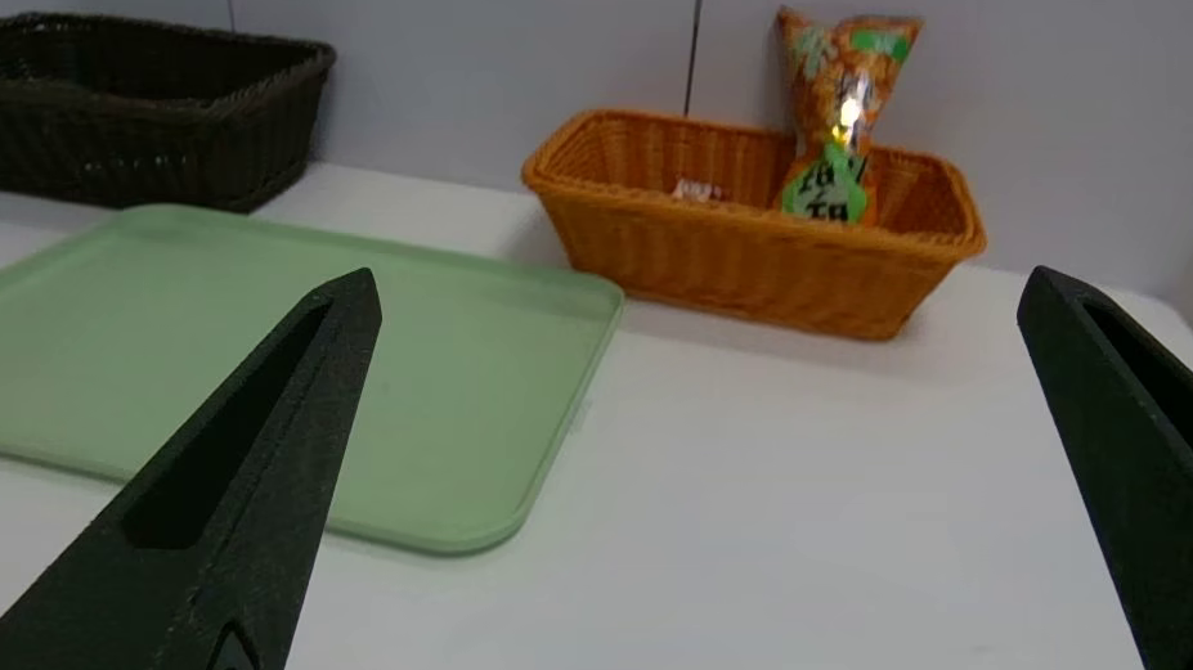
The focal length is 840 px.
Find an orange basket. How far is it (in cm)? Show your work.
Pixel: (723, 256)
Edge pixels: (535, 192), (965, 257)
Apparent span = √((965 - 535)² + (257 - 192)²) = 435 px
Real span ≈ 25.8 cm
Distance = focal length × real span / apparent span = 840 × 25.8 / 435 = 49.8 cm
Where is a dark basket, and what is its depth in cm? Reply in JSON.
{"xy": [111, 111], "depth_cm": 55.2}
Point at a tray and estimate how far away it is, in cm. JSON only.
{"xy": [54, 365], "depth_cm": 45.7}
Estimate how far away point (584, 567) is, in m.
0.363
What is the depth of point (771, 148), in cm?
65.7
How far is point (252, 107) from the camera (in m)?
0.591
